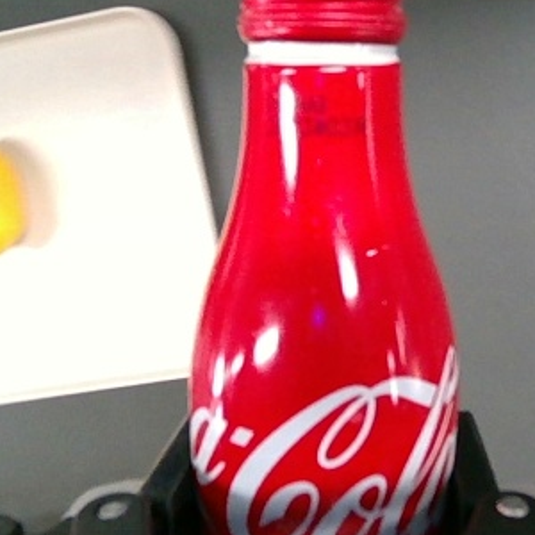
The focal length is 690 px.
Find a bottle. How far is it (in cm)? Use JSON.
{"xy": [327, 373], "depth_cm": 10.8}
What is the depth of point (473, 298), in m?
0.492
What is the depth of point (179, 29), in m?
0.481
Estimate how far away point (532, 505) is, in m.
0.105
